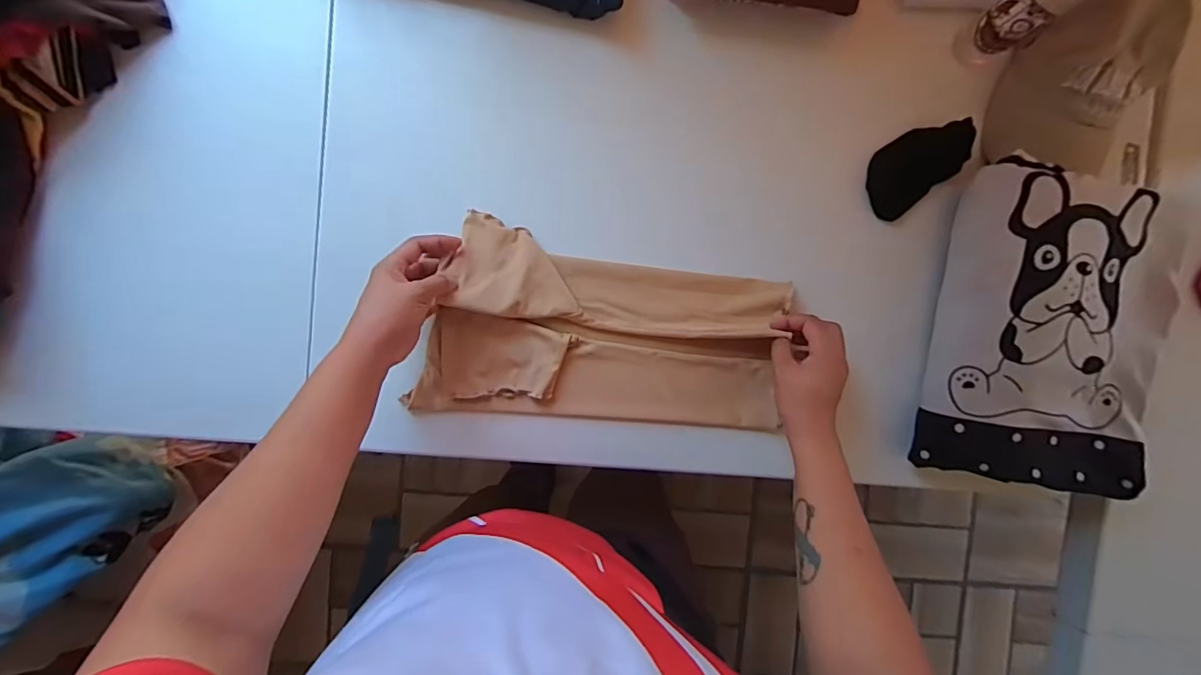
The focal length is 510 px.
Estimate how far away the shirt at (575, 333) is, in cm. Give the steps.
Edge pixels: (434, 313), (769, 352)
Actual size: about 35.8 cm
Apparent size = sqrt((769 - 434)^2 + (352 - 313)^2) = 337 px
Distance from the camera = focal length * actual size / apparent size = 510 * 35.8 / 337 = 54.2 cm
